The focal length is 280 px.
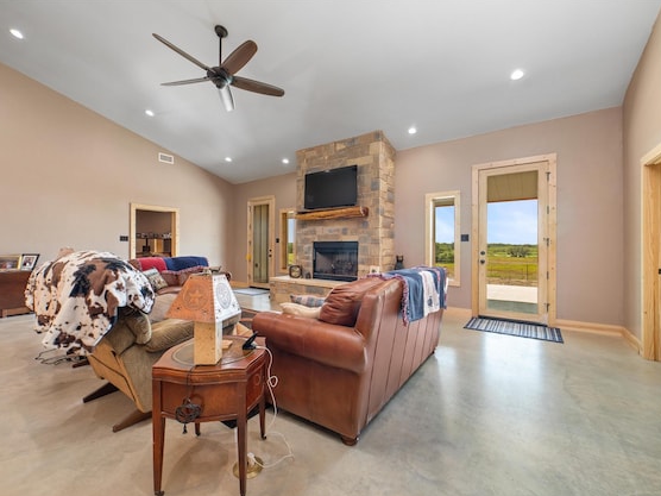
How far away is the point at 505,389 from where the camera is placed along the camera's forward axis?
2404 mm

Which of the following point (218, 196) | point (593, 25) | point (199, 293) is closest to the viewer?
point (199, 293)

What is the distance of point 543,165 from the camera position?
429 centimetres

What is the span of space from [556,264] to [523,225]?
0.71 metres

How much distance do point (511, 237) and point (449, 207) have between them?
104cm

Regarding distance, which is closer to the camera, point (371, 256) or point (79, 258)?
point (79, 258)

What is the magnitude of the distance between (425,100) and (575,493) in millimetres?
4215

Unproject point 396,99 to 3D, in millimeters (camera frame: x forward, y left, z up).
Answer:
(4090, -921, 2141)

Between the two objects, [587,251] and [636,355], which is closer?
[636,355]

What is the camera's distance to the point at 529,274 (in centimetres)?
451

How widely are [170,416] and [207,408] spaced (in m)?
0.17

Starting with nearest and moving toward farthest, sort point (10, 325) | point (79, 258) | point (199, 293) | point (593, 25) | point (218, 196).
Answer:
point (199, 293) < point (79, 258) < point (593, 25) < point (10, 325) < point (218, 196)

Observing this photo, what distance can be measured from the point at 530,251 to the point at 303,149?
439 cm

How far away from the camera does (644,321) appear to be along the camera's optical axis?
3142 mm

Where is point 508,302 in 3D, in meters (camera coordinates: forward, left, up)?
(4.97, -3.00, -0.93)

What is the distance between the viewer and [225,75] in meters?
2.98

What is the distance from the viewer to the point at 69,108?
492 cm

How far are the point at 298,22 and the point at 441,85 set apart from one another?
6.42ft

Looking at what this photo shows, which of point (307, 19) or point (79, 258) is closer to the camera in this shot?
point (79, 258)

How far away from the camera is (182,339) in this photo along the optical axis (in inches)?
75.9

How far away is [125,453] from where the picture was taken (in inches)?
59.2

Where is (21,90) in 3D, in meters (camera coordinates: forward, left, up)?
(4.40, 5.25, 2.67)

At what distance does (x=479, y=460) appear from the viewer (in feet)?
5.20
